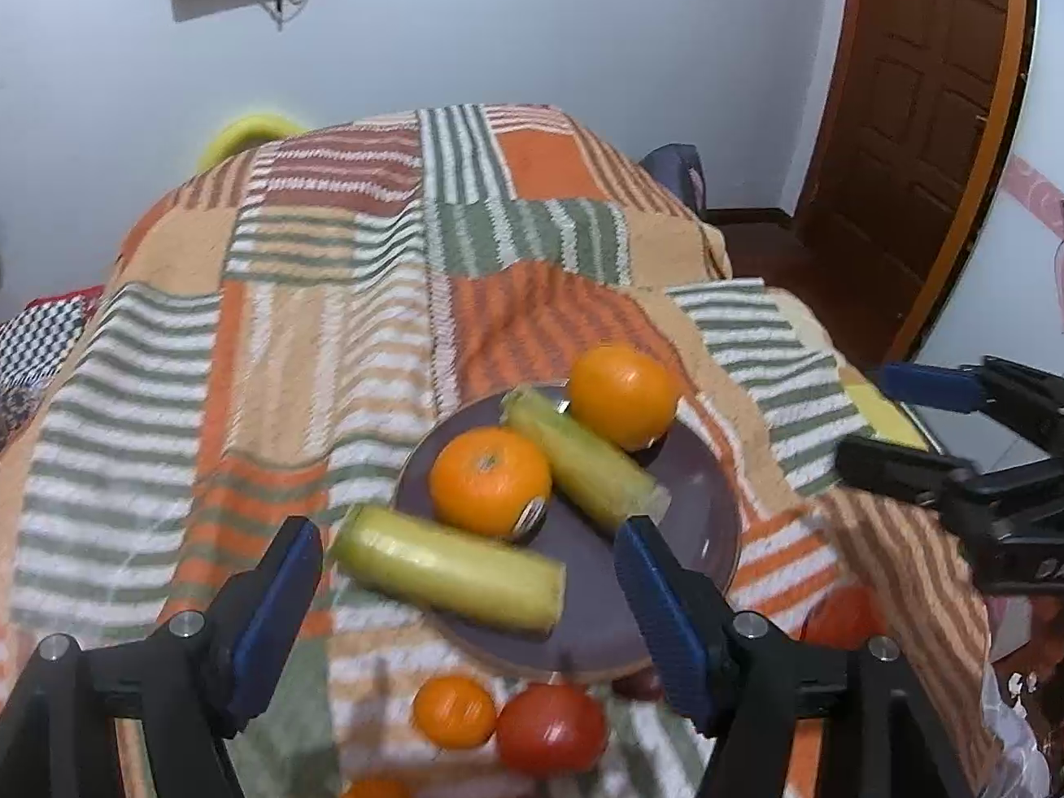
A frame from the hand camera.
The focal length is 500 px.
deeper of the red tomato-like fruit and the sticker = The sticker.
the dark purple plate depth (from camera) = 26.1cm.
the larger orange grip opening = 6.5cm.
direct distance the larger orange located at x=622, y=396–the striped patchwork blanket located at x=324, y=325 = 24.7cm.
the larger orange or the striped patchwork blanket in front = The larger orange.
